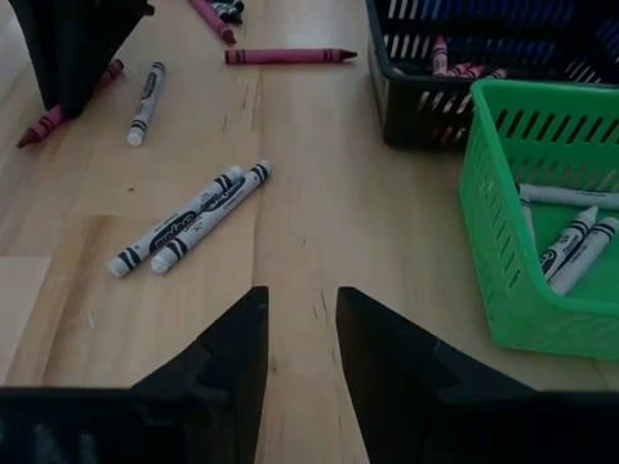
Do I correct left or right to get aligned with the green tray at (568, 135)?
right
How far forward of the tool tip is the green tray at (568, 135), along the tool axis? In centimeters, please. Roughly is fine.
10 cm
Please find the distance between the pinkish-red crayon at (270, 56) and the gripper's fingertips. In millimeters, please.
228 mm
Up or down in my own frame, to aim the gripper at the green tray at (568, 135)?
up
